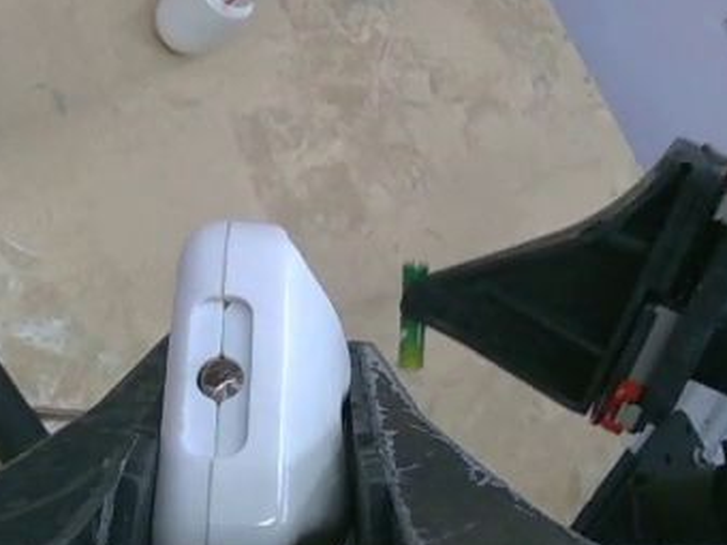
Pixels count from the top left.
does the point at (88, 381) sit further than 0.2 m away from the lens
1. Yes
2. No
1. Yes
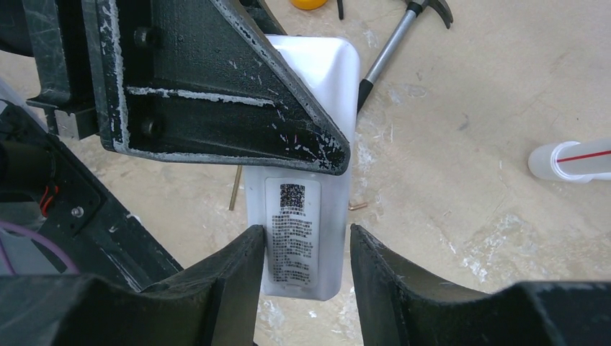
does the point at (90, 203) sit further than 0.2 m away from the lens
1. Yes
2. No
1. Yes
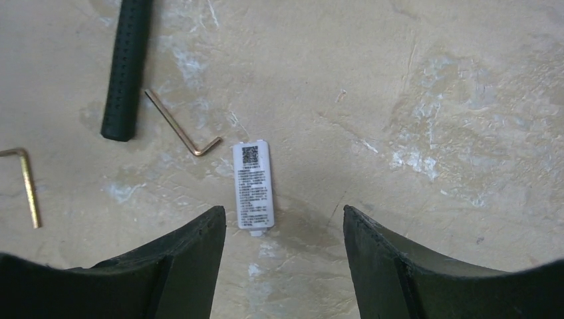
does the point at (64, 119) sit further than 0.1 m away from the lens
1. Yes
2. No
1. Yes
